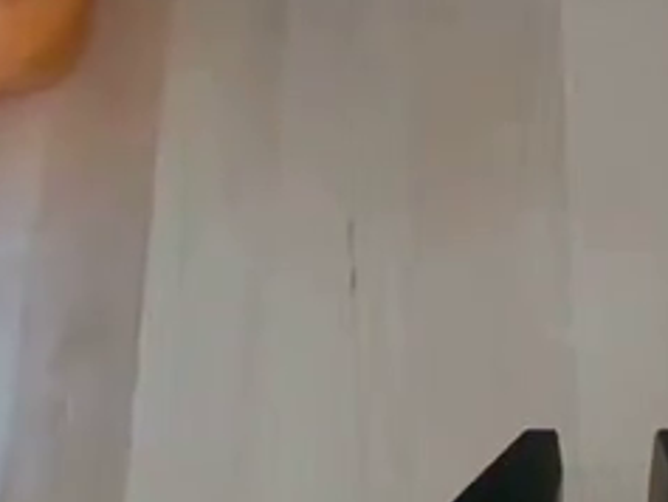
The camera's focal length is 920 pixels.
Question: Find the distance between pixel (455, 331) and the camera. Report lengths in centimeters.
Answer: Looks like 25.1 centimeters.

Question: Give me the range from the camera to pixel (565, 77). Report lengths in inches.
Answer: Approximately 10.2 inches.

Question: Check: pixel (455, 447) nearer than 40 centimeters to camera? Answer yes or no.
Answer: yes

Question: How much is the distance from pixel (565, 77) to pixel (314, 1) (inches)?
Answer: Approximately 3.7 inches.

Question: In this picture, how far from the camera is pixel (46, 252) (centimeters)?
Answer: I'd say 33.6 centimeters.

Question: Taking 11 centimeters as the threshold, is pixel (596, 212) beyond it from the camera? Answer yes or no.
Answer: yes

